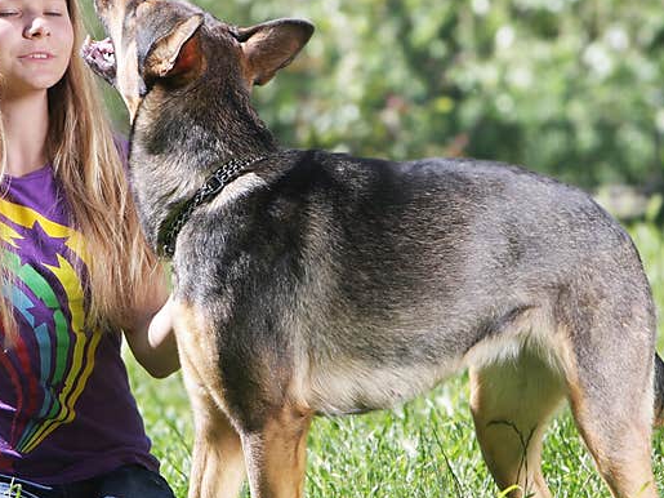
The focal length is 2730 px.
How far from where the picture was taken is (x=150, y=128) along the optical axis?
694 cm

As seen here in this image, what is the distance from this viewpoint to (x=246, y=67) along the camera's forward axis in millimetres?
7041

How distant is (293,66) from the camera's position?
20.7 metres

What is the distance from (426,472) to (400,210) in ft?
4.60

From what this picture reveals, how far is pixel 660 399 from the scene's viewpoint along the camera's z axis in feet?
24.1

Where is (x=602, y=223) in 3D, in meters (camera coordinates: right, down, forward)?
(0.68, -0.06, 6.94)

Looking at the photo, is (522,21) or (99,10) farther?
(522,21)

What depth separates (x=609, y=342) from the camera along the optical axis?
267 inches

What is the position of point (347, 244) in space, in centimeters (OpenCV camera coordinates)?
(4, -1, 689)

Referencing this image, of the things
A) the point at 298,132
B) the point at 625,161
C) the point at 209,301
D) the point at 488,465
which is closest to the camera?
the point at 209,301

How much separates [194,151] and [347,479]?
1.81 meters

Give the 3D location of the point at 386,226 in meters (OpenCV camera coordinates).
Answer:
(0.14, -0.06, 6.94)

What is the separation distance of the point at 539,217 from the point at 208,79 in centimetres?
90

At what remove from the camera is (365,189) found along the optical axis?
7054mm

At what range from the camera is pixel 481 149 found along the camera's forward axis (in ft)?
85.0

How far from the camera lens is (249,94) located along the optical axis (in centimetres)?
706

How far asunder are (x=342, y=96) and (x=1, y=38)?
1243cm

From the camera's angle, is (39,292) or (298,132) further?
(298,132)

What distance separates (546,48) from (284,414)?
15404 mm

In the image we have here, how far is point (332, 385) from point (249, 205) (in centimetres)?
50

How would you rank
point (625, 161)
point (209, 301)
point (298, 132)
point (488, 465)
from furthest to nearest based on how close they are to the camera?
point (625, 161), point (298, 132), point (488, 465), point (209, 301)

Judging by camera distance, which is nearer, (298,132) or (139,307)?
(139,307)

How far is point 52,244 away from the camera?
315 inches
